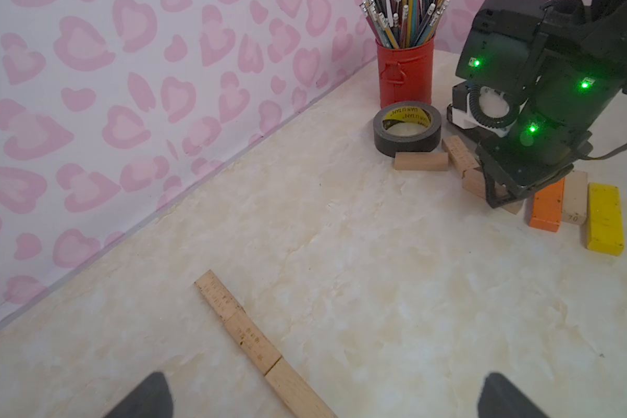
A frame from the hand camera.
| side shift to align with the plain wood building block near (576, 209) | right 291 mm |
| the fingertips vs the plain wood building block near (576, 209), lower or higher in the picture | lower |
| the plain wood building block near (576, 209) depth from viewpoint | 404 mm |
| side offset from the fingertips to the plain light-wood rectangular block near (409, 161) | right 124 mm |
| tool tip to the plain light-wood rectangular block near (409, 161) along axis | 410 mm |
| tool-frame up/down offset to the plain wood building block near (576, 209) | down 113 mm |
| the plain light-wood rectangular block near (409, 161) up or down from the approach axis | down |
